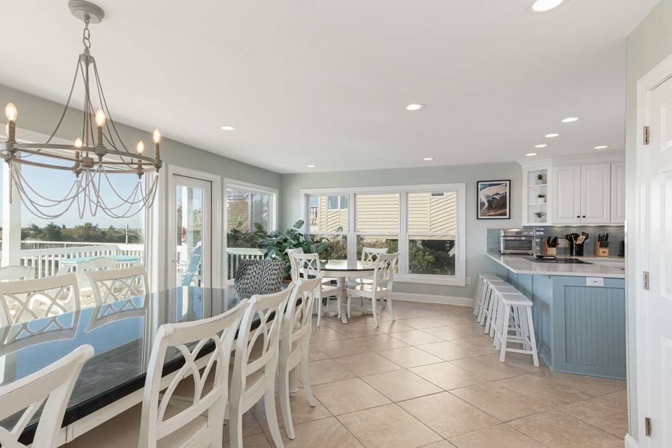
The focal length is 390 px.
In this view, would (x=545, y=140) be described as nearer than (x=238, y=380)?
No

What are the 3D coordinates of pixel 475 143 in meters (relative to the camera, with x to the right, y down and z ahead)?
(1.70, -0.98, 5.08)

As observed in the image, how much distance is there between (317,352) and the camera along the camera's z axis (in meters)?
3.92

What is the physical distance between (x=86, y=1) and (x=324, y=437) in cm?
263

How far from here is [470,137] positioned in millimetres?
4749

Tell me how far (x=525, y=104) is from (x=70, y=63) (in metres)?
3.53

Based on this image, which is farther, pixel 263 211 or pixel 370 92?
pixel 263 211

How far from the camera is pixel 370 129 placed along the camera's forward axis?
4.33m

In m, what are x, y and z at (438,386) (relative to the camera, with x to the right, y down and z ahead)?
(0.79, 1.29, 3.13)

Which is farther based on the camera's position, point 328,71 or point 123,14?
point 328,71

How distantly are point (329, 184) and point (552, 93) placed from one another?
4.45 m

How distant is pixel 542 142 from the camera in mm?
5104

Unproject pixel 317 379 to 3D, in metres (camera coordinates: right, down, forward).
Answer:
(-0.16, 1.30, 3.18)

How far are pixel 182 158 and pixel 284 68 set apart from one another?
266cm

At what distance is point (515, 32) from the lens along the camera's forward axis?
2315mm

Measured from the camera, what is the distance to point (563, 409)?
283 cm

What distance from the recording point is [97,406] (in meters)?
1.11

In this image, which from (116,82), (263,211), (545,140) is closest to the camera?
(116,82)

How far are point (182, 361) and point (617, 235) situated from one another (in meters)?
6.75

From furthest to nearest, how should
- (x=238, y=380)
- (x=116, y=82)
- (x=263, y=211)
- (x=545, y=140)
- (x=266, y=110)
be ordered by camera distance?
1. (x=263, y=211)
2. (x=545, y=140)
3. (x=266, y=110)
4. (x=116, y=82)
5. (x=238, y=380)

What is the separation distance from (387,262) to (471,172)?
2226mm

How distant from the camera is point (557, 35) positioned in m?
2.38

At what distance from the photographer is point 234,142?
15.7ft
